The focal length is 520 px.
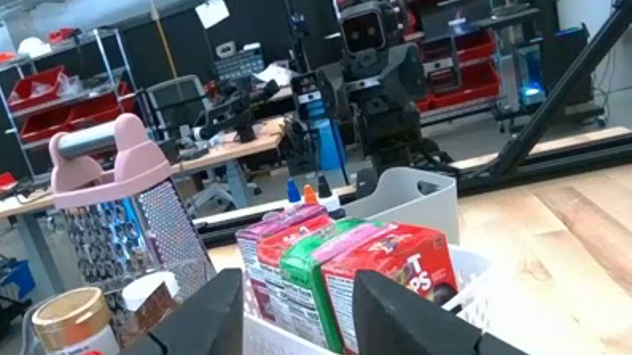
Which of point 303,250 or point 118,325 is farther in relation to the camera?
point 118,325

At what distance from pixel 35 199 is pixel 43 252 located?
2.052 ft

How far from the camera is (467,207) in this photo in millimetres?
706

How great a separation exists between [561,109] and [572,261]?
281 millimetres

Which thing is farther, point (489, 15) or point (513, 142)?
point (489, 15)

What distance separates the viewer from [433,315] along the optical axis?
82 mm

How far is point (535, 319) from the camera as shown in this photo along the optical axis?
1.419ft

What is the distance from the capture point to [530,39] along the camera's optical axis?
4.130m

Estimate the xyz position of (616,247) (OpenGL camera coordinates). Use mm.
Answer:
(281, -67, -517)

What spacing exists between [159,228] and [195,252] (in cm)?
5.2

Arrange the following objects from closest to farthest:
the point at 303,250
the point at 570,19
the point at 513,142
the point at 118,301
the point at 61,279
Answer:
1. the point at 303,250
2. the point at 118,301
3. the point at 513,142
4. the point at 61,279
5. the point at 570,19

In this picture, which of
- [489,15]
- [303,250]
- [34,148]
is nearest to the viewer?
[303,250]

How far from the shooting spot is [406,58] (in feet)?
1.904

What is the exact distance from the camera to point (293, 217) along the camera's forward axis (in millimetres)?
432

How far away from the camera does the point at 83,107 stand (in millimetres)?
4652

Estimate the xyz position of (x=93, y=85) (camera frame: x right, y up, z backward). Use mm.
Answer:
(-2050, 850, -4570)

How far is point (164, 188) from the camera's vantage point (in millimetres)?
487

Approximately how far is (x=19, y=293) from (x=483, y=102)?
150.88 inches

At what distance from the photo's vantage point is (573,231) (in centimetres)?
56.9

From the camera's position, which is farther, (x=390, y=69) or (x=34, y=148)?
(x=34, y=148)

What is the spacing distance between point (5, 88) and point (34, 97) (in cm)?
31.5

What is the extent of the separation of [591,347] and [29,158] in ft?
17.465

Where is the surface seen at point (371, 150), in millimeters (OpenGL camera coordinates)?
(75, 37, -744)
